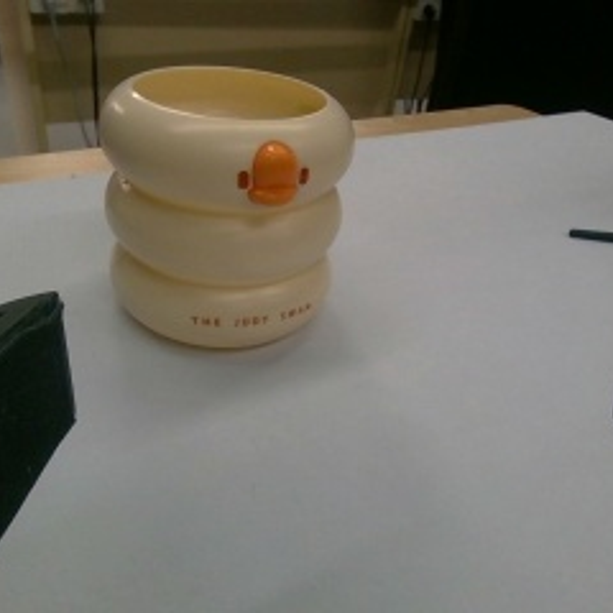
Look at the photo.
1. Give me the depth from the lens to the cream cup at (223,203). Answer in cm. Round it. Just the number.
20
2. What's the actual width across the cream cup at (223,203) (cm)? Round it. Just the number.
10
